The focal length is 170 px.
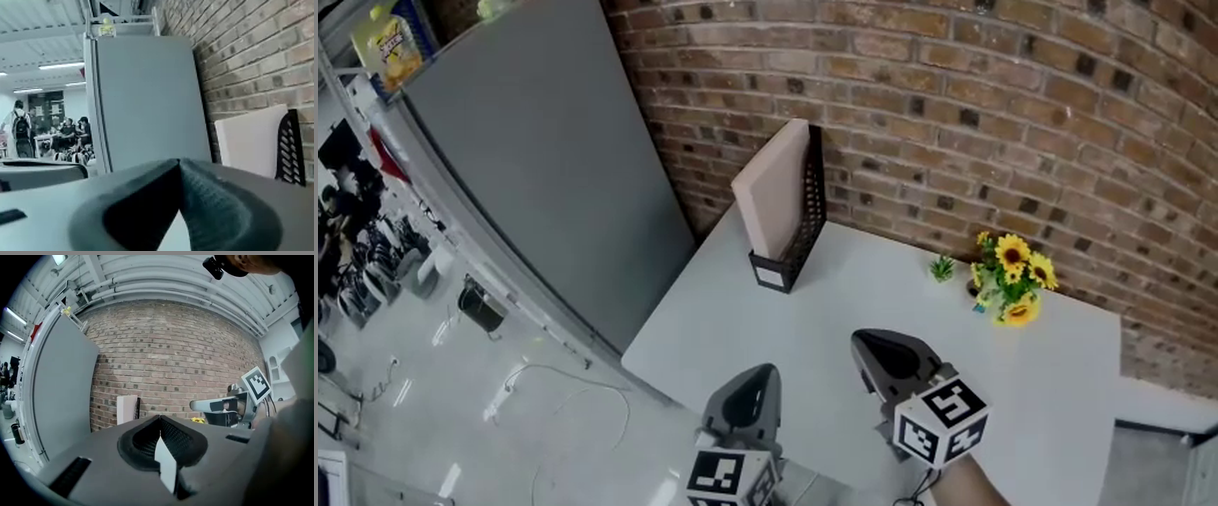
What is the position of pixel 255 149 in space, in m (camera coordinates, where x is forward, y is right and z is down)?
(0.431, 0.255, 0.075)

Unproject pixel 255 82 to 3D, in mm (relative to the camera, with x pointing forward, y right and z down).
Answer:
(569, 362, -144)

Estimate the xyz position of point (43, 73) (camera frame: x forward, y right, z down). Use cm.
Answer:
(362.2, -264.4, -105.3)

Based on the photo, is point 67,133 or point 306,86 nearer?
point 306,86

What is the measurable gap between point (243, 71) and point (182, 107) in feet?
1.134

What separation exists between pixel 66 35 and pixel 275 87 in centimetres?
346.3

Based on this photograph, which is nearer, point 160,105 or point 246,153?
point 246,153

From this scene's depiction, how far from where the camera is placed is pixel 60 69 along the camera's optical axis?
364.9 centimetres

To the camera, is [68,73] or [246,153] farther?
[68,73]

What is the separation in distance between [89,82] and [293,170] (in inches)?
32.23

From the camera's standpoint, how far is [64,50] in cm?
344.0

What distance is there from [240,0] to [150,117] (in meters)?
0.634

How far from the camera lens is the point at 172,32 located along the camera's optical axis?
122.4cm

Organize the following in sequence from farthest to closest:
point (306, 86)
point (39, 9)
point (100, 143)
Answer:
1. point (39, 9)
2. point (100, 143)
3. point (306, 86)

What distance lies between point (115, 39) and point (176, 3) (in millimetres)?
625

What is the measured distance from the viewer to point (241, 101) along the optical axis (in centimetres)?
67.3

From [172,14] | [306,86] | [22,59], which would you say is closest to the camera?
[306,86]

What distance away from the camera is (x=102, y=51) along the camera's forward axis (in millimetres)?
749

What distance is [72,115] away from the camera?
436.3cm

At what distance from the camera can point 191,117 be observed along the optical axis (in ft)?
2.845

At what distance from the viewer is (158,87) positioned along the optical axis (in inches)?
32.28

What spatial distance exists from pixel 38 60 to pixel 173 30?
3.943m

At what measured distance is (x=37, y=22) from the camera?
2.497 m
